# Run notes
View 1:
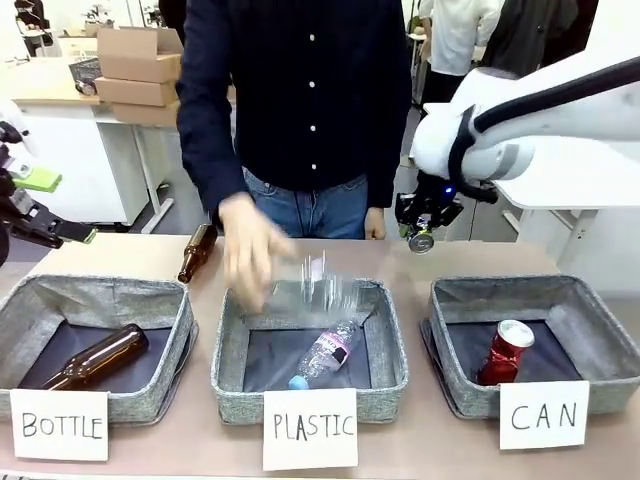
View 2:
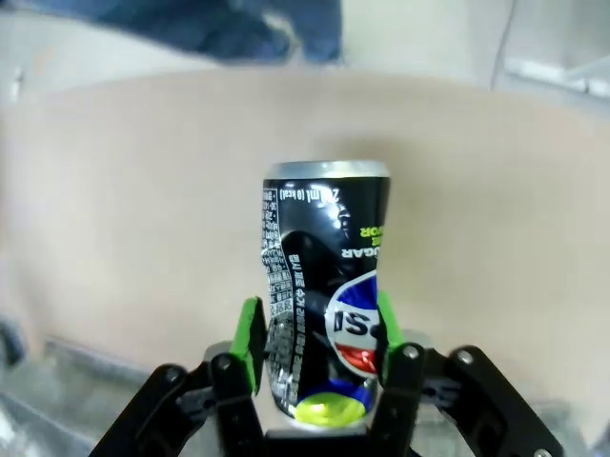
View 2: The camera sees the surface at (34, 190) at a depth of 31 cm.
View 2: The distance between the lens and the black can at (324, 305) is 12 cm.
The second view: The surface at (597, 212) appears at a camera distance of 21 cm.
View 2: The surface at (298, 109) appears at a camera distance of 24 cm.
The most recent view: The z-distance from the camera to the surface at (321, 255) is 12 cm.
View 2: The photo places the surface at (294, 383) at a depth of 13 cm.
